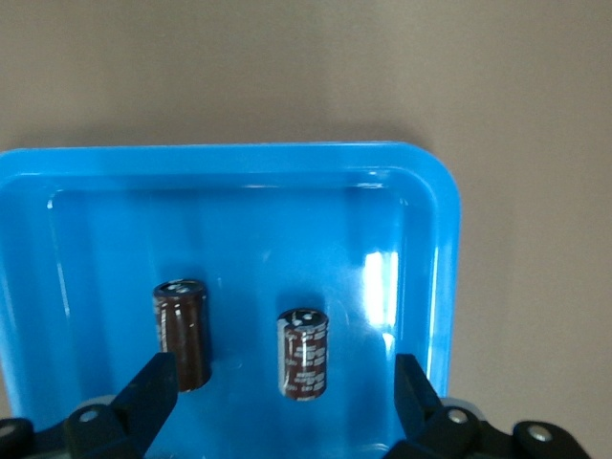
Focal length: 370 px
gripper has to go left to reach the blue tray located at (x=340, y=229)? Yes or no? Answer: No
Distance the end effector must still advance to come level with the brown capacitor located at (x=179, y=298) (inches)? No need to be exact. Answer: 2 inches
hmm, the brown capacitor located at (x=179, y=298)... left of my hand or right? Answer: Left
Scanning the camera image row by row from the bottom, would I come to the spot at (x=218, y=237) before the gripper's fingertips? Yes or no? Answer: No
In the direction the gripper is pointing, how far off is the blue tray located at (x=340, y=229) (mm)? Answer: 62 millimetres
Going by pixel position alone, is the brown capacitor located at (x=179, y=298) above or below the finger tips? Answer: Above
